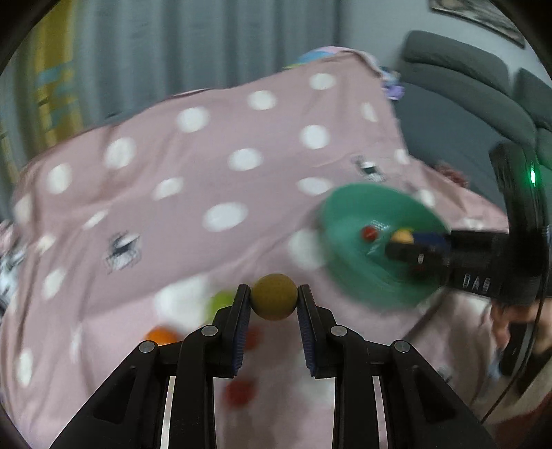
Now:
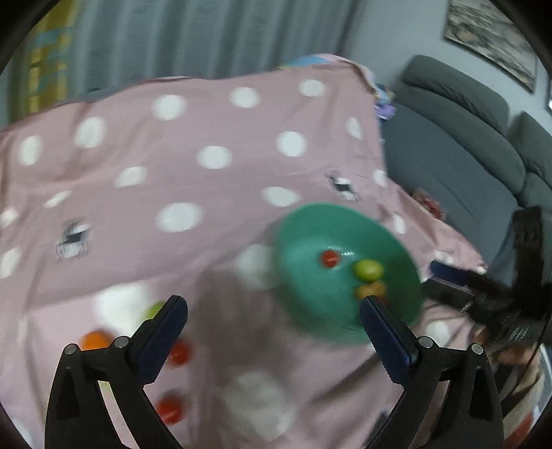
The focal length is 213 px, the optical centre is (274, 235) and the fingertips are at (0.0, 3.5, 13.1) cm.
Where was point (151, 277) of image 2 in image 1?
[209, 271]
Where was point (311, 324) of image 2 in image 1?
[364, 290]
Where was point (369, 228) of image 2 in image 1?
[400, 202]
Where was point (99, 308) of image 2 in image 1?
[159, 307]
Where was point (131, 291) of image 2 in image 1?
[191, 287]
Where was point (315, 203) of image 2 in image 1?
[348, 186]
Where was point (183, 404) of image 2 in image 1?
[253, 386]
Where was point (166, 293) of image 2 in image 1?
[227, 283]
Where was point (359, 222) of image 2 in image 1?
[391, 198]
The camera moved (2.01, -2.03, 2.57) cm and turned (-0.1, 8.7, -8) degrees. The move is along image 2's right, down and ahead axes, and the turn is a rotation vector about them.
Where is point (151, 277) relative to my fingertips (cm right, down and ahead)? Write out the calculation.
Same point in image 1: (209, 271)
Lens distortion: too large to triangulate
Depth ≈ 20.9 cm
Right of the camera ≈ -13.9 cm
Down from the camera ≈ 4.8 cm
Offset = (right, down, depth) - fingertips = (-13.9, 4.8, 20.9) - (0.0, 3.5, 13.1) = (-13.9, 1.3, 7.8) cm
Between the fingers? no
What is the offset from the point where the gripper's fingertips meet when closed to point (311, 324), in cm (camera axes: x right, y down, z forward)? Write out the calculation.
Same point in image 1: (364, 290)
Lens distortion: small
Corrected for the turn = (364, 290) rotated by (0.1, -8.7, 8) degrees = (320, 296)
Disparity in y = 296 - 324 = -28 px
Pixels from centre = 296 - 235 = 61 px
Depth = (focal length · move down - pixels from centre · move ahead) / disparity = (213 · (-2.03) - 61 · 2.57) / (-28) = (-432.39 - 156.77) / (-28) = -589.16 / (-28) = 21.0 cm
Right of the camera ≈ 3.9 cm
Down from the camera ≈ 9.4 cm
Offset = (right, down, depth) - fingertips = (3.9, 9.4, 21.0) - (0.0, 3.5, 13.1) = (3.9, 5.9, 7.9) cm
Between the fingers? no
